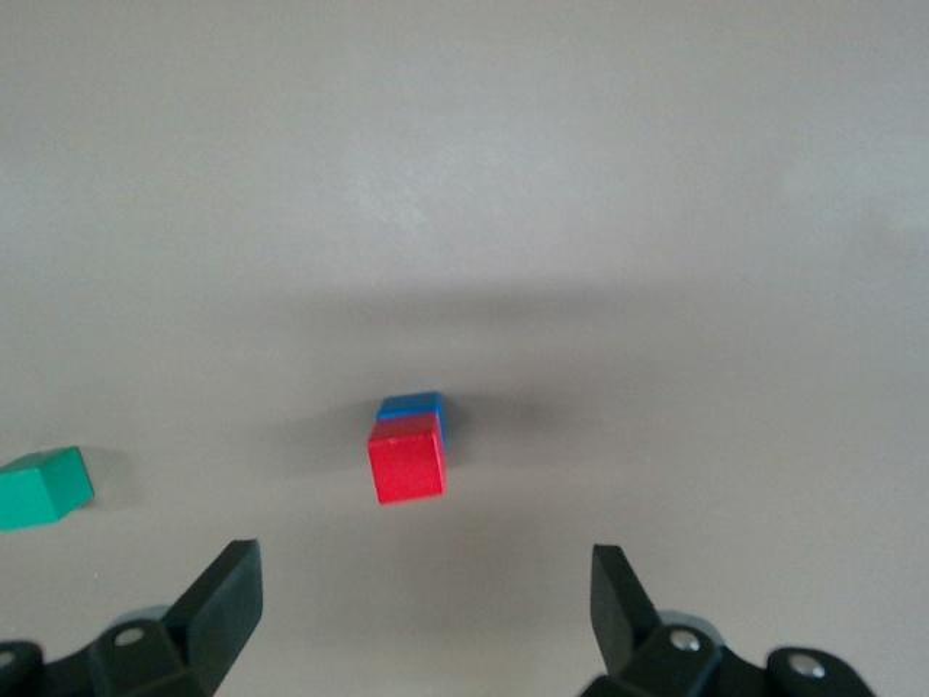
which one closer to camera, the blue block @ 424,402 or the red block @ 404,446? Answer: The red block
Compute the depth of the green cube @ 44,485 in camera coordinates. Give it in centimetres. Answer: ~44.5 centimetres
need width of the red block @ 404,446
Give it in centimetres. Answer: ~5.1 centimetres
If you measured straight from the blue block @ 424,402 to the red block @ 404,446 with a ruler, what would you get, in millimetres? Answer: ~74 millimetres
